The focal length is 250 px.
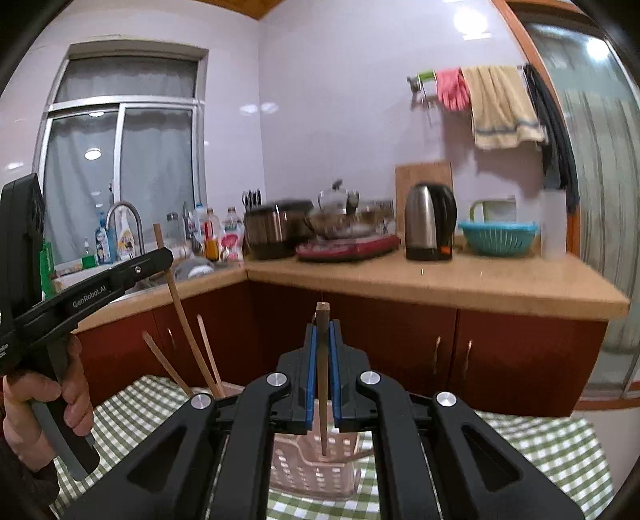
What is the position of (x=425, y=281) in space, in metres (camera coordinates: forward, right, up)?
(0.491, 0.218, -0.023)

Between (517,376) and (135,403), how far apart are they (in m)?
0.846

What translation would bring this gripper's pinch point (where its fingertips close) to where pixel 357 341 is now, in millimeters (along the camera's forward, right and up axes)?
(495, 92, -152)

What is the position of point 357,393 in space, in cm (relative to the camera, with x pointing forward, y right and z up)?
(7.4, 1.2, -4.1)

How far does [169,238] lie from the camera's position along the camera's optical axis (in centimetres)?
122.6

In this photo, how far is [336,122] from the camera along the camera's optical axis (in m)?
1.127

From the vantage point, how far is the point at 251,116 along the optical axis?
143.8 cm

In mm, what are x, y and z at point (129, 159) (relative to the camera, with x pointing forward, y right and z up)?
(1023, -1156, 668)

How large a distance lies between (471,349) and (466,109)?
35.85 inches

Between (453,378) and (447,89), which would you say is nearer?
(453,378)

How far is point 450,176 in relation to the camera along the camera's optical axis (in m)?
0.832

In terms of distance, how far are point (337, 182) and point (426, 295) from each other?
0.537 m

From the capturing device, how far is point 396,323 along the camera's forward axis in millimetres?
537

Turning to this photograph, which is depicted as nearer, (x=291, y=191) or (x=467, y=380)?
(x=467, y=380)

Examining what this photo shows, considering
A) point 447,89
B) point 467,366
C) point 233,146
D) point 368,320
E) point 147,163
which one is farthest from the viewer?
point 233,146

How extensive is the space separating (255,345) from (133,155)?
1.331 meters

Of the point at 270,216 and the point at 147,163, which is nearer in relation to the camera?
the point at 270,216

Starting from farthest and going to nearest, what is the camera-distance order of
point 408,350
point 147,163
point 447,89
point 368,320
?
point 147,163 → point 447,89 → point 368,320 → point 408,350

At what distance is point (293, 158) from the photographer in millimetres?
1368

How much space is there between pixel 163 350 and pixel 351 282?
61.6cm

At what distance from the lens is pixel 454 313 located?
44.4 centimetres

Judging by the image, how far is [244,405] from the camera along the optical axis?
0.063 meters

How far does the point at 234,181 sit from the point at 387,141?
3.118 feet

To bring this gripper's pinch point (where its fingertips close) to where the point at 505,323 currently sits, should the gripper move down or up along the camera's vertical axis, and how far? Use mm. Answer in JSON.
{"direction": "down", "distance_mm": 67}

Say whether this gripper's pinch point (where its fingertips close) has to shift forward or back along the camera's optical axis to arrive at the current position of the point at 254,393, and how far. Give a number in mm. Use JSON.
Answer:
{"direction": "back", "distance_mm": 60}

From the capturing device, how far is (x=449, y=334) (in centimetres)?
45.9

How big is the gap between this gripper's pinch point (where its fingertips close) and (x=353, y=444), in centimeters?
17.4
